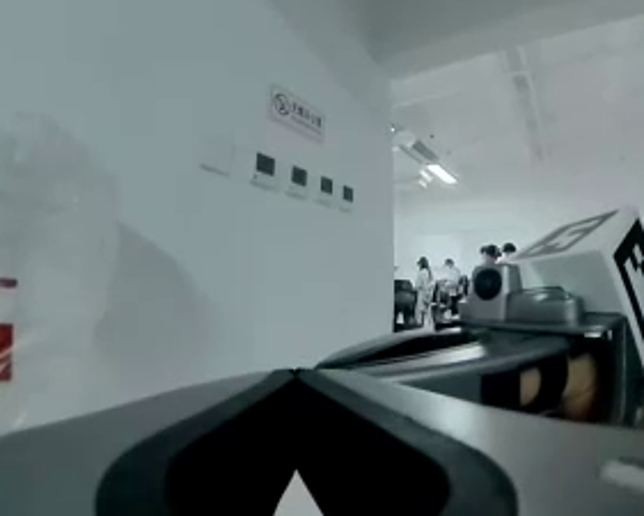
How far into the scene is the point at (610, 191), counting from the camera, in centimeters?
395.7 centimeters
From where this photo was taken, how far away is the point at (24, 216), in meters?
0.261 meters
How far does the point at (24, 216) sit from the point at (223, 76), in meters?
0.634 meters
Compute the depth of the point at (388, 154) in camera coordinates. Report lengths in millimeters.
1432 millimeters
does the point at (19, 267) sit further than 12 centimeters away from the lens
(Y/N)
Y
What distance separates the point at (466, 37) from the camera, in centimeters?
116.0 centimeters
